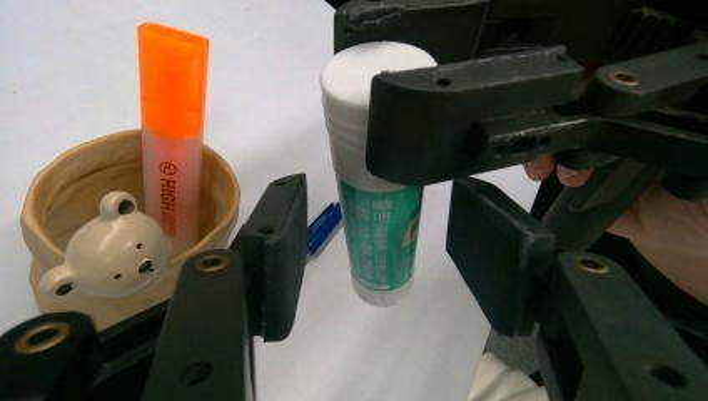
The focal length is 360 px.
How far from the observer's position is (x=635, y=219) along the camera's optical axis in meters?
0.155

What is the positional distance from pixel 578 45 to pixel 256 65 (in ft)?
0.987

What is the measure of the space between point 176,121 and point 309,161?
162mm

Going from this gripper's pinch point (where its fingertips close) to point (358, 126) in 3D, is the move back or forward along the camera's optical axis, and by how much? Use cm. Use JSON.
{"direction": "back", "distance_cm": 4.4}

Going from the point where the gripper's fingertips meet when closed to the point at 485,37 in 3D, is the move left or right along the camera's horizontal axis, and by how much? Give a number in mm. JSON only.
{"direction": "right", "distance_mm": 25}

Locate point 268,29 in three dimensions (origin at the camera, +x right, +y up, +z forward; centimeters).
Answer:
(-9.0, 18.3, 38.7)

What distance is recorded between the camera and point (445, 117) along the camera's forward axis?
0.057m

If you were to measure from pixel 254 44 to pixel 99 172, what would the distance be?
0.249 m

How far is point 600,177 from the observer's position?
0.089 metres

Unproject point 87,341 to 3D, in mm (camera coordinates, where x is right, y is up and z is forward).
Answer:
(-47, -25, 64)

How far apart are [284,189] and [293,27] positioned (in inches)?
14.53

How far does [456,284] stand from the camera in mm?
300

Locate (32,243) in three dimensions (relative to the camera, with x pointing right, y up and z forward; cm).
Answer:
(-10.9, -1.5, 12.3)

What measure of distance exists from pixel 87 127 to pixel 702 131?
291 mm

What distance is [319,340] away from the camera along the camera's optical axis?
0.728 feet

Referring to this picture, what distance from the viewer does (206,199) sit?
0.183 metres

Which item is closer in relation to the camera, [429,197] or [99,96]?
[99,96]

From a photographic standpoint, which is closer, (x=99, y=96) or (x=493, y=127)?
(x=493, y=127)

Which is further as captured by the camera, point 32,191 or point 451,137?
point 32,191

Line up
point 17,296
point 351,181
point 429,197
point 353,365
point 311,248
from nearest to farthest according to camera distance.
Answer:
point 351,181, point 17,296, point 353,365, point 311,248, point 429,197

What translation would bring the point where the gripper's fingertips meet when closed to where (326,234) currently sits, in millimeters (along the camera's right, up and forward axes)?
(-29, -18, 147)

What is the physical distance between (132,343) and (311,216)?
0.201 m

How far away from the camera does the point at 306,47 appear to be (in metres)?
0.400

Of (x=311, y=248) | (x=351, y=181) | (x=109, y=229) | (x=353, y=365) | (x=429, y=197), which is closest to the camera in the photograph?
(x=351, y=181)

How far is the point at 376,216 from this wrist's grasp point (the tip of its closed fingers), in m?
0.016

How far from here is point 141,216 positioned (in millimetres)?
115

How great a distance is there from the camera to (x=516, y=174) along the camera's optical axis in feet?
1.428
